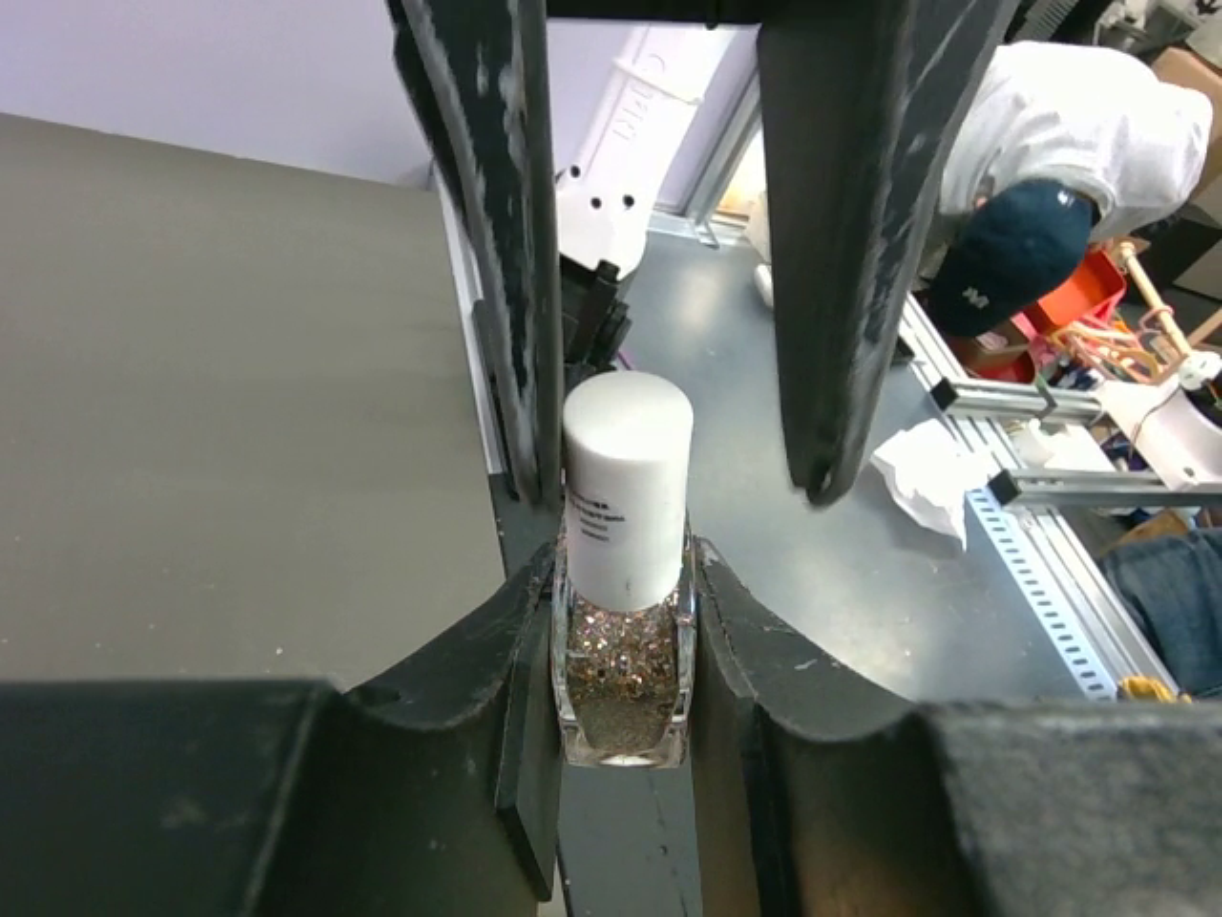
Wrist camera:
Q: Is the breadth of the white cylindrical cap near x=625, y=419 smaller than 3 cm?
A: Yes.
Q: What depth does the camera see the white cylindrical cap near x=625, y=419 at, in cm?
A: 8.3 cm.
